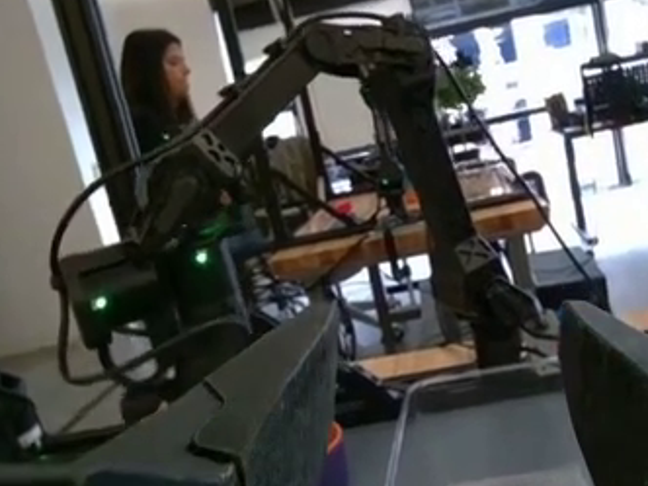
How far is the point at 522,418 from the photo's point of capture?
2.057ft

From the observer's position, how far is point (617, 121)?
12.905 ft

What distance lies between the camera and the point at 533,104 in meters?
4.504

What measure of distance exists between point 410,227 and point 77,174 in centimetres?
235.0

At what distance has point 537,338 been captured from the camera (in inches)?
26.40

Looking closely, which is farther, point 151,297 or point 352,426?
point 352,426

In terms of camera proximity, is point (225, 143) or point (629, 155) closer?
point (225, 143)

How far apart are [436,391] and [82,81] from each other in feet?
1.695

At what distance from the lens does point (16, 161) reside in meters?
3.732

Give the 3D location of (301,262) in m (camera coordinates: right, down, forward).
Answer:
(-0.071, 0.069, 2.306)

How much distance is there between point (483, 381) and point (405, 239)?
1430mm

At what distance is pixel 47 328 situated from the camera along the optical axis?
388.3 cm

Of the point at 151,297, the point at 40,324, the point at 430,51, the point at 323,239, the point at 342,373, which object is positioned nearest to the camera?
the point at 151,297

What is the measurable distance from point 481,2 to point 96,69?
14.020 feet

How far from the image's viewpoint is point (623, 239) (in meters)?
3.912

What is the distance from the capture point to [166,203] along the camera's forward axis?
523mm

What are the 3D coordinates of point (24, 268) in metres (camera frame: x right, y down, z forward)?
(-1.687, 0.143, 3.836)

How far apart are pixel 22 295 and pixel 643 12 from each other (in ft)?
14.654

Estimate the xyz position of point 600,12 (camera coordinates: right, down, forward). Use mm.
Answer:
(1994, -1664, 4329)

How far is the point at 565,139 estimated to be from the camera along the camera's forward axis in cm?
432.0

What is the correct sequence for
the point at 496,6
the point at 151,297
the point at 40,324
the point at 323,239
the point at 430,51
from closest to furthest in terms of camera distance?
the point at 151,297 → the point at 430,51 → the point at 323,239 → the point at 40,324 → the point at 496,6

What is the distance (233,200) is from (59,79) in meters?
3.508

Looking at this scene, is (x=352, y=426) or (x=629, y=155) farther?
(x=629, y=155)
